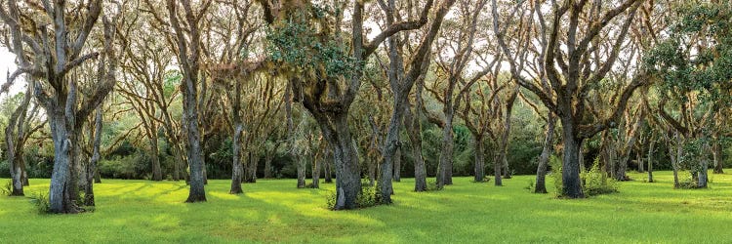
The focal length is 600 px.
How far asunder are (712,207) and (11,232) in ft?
66.6

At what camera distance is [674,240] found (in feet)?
39.1

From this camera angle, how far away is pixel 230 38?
3209 centimetres

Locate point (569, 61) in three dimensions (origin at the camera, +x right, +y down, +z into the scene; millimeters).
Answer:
(7519, -2218, 22188)

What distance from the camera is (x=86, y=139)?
1492 inches

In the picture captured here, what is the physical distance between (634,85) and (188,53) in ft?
65.4

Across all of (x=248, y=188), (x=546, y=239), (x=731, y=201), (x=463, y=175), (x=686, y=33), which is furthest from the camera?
(x=463, y=175)

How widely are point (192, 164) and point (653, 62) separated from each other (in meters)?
17.0

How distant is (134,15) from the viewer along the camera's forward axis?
87.5 ft

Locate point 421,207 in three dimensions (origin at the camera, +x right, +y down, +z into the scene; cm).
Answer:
(188, 292, 2050)

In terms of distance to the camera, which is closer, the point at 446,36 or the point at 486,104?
the point at 446,36

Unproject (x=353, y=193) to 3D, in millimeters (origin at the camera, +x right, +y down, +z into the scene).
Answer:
(-405, 2382, 19938)

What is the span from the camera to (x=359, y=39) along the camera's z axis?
19734 millimetres

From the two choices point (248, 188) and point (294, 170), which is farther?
point (294, 170)

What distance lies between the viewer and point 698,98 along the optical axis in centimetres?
1623

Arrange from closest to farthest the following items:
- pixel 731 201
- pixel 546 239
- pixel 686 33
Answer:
pixel 546 239 → pixel 686 33 → pixel 731 201

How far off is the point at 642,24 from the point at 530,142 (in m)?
34.6

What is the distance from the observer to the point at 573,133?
74.7 feet

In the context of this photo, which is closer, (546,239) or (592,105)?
(546,239)

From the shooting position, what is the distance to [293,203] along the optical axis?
2339 centimetres

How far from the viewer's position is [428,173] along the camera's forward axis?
6134 cm

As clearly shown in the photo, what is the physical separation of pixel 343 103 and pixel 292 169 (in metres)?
39.8

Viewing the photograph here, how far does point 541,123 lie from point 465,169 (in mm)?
10253
